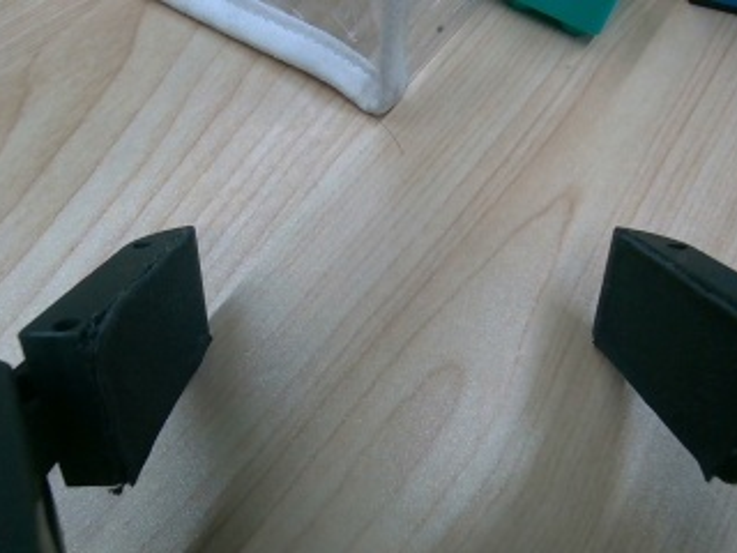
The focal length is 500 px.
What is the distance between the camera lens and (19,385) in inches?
2.40

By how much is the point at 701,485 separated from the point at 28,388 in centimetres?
10.9

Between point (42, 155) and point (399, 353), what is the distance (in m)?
0.095

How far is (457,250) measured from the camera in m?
0.108

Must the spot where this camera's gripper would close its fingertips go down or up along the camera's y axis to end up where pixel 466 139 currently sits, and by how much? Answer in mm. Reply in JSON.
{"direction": "up", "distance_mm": 29}

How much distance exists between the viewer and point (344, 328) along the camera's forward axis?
10.1 centimetres

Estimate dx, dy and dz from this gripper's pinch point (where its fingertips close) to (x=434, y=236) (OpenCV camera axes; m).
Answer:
(0.009, -0.004, 0.002)

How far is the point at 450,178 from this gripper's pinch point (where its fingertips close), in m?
0.024

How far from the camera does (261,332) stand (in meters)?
0.100

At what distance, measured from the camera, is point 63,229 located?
0.359 ft

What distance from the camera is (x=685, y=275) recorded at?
0.065m

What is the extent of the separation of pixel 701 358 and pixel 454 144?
7.5 cm

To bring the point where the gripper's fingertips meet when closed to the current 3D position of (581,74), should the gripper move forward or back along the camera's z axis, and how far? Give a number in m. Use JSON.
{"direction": "forward", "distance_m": 0.023}

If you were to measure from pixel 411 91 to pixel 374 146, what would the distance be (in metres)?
0.020

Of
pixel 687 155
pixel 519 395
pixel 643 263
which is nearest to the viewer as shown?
pixel 643 263

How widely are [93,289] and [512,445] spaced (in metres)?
0.075

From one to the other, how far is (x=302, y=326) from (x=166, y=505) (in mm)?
40

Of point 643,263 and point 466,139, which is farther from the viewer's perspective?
point 466,139

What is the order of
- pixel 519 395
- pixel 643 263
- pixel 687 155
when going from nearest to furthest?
1. pixel 643 263
2. pixel 519 395
3. pixel 687 155

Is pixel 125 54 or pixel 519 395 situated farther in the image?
pixel 125 54

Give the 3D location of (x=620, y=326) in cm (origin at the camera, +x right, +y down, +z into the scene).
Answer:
(4.0, 0.8, 7.9)

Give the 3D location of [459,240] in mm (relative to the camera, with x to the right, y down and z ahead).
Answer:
(20, -8, 109)

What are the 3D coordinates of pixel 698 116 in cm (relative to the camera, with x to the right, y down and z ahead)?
(8.4, -4.1, 12.5)

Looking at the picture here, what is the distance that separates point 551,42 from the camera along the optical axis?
5.30 inches

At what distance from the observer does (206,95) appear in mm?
125

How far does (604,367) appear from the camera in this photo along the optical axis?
0.098 m

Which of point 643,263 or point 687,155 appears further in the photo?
point 687,155
